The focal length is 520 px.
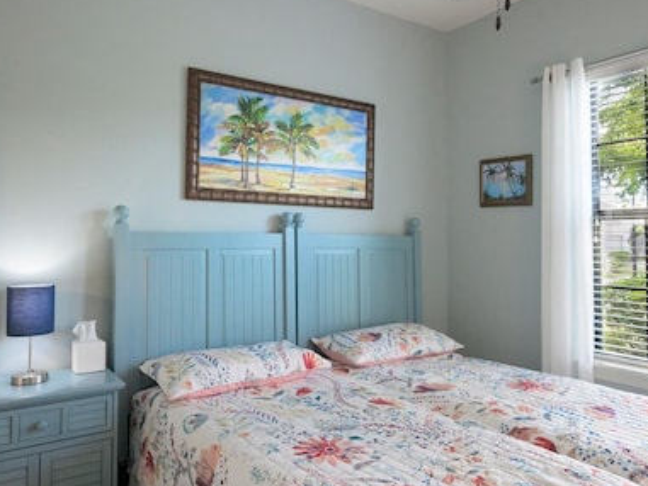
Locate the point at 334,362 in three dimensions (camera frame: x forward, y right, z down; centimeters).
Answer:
(308, 6, 70)

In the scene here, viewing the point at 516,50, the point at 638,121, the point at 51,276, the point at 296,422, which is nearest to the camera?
the point at 296,422

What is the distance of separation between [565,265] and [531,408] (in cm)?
120

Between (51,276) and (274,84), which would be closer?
(51,276)

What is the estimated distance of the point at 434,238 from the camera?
12.9 ft

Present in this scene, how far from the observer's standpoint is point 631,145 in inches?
117

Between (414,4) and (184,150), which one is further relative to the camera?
(414,4)

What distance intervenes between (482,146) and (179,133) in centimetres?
214

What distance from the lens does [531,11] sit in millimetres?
3393

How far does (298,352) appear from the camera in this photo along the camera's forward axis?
2.78 meters

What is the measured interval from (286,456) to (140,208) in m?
1.58

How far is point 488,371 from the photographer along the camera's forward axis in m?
2.81

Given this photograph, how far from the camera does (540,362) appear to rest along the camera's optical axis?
337 cm

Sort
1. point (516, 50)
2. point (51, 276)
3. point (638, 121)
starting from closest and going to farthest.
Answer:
1. point (51, 276)
2. point (638, 121)
3. point (516, 50)

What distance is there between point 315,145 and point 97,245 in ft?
4.73

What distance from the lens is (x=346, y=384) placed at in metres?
2.55

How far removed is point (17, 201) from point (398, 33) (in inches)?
108

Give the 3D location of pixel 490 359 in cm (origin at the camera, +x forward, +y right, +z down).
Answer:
(369, 117, 81)

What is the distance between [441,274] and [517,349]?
2.55ft

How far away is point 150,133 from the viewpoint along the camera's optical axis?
2751mm

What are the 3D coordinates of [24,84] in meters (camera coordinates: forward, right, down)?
(2.42, -1.41, -0.75)

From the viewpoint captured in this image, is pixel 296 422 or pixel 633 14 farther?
pixel 633 14

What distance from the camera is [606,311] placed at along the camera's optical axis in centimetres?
311
